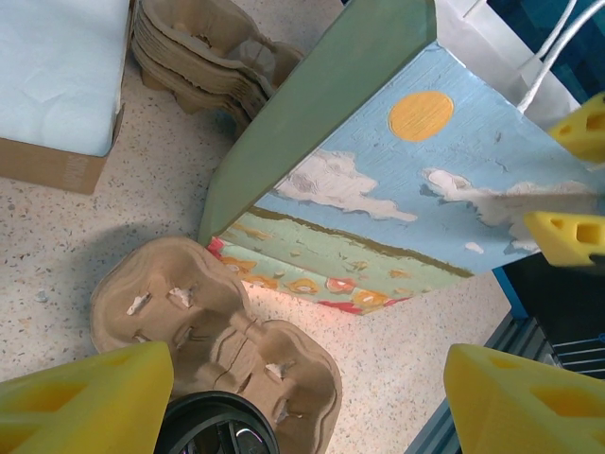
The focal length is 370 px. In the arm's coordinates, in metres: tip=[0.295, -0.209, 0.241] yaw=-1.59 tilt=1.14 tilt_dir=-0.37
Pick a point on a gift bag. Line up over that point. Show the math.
Gift bag: pixel (383, 182)
Where the gripper would land: (110, 413)
Error right in the image ≈ 0.080 m
Error up in the image ≈ 0.117 m
Image right, in the arm's axes = (cos(yaw), sin(yaw)) = (cos(-1.59), sin(-1.59)) = (-0.019, -1.000)
Image up, in the arm's axes = (-sin(yaw), cos(yaw)) = (1.000, -0.019)
Move = error right * image right + error up * image up = 0.080 * (-0.019, -1.000) + 0.117 * (1.000, -0.019) = (0.115, -0.082) m
Goal = tip + move = (0.295, -0.209) + (0.115, -0.082) = (0.410, -0.291) m
Distance to move = sqrt(0.115^2 + (-0.082)^2) = 0.141 m
Lined up before moving (within 0.02 m)? 0.141 >= 0.02, so no
